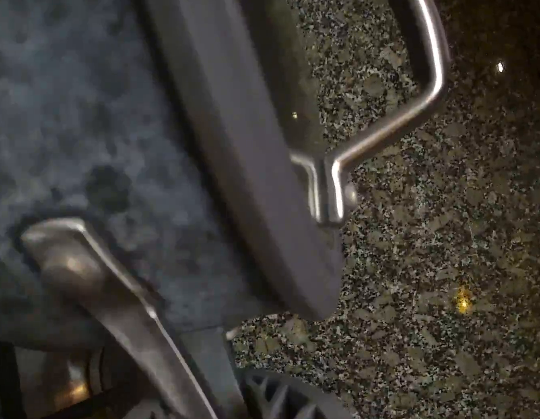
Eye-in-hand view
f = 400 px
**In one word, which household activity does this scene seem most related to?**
Cooking

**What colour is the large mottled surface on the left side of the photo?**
Dark bluish grey

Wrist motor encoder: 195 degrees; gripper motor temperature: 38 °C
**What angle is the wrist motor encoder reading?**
195 degrees

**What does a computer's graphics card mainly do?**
It processes and produces the images shown on the screen.

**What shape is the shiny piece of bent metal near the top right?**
An angular open loop

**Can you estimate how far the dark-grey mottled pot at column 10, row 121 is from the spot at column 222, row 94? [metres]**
Roughly 0.038 metres in a straight line.

